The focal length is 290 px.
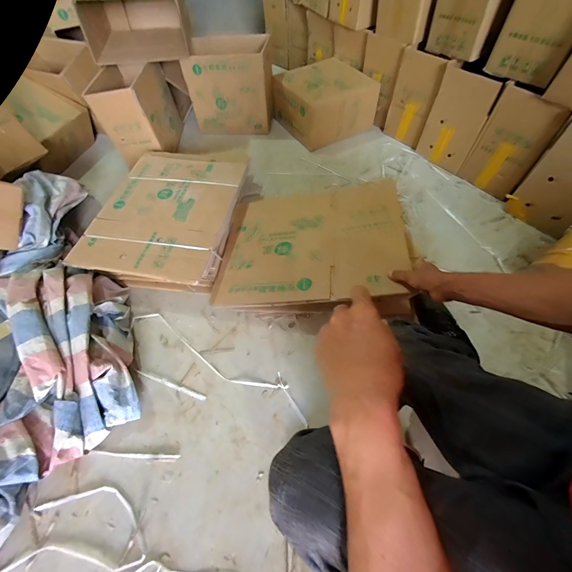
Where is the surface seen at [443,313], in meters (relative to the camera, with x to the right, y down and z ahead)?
(0.411, 0.071, 0.807)

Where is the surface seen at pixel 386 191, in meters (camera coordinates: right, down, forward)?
(0.291, -0.280, 0.871)

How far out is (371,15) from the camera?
1161 millimetres

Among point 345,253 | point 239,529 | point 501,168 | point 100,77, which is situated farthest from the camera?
point 100,77

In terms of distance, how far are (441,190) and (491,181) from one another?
161mm

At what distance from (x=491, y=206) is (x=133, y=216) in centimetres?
129.0

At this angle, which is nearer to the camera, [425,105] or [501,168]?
[501,168]

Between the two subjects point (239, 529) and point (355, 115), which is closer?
point (239, 529)

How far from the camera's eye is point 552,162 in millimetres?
927

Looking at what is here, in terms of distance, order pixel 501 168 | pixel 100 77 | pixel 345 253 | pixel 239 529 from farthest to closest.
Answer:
pixel 100 77 > pixel 501 168 > pixel 345 253 > pixel 239 529

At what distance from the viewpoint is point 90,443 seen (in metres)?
0.687

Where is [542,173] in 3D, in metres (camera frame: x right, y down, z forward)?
(0.806, -0.358, 0.968)

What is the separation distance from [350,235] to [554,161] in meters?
0.671

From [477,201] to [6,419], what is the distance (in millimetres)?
1588

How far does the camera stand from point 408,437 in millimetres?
718

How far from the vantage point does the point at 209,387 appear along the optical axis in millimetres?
812

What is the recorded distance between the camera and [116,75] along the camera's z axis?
1.185m

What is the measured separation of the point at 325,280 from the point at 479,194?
0.803m

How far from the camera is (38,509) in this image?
63.9cm

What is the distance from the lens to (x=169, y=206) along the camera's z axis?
94.1 cm

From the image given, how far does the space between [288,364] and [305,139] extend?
103.2 centimetres

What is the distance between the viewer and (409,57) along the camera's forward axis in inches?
44.59

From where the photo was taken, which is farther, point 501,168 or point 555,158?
point 501,168
